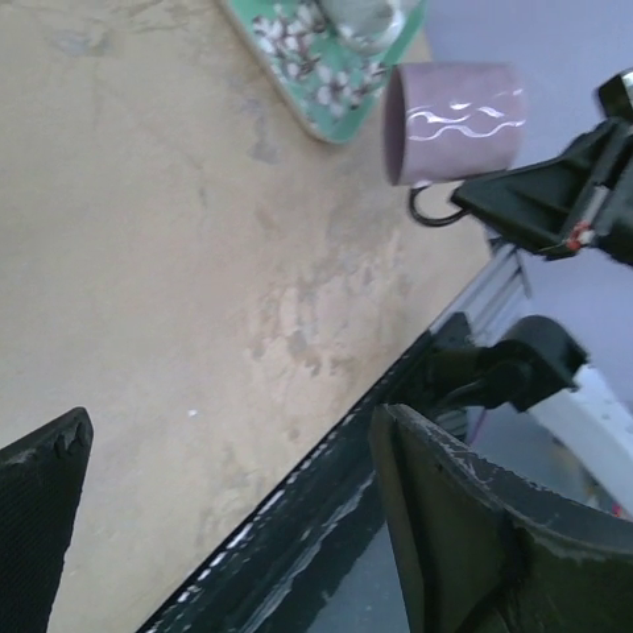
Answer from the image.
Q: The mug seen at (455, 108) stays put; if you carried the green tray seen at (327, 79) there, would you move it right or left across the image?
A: right
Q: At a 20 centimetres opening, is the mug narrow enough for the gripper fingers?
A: yes
